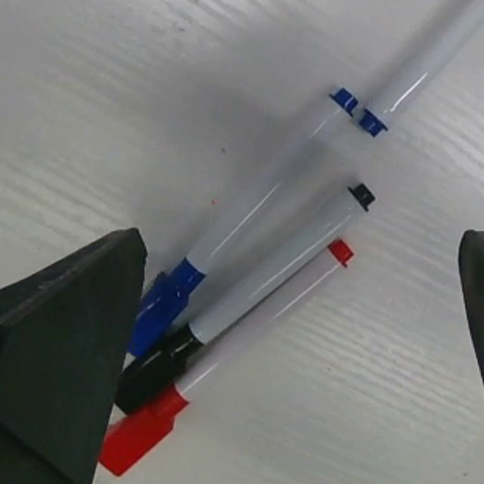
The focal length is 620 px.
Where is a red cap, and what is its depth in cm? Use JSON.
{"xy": [140, 429], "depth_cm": 19.5}
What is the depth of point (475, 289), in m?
0.140
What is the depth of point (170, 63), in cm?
18.3
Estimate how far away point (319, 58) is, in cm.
18.8
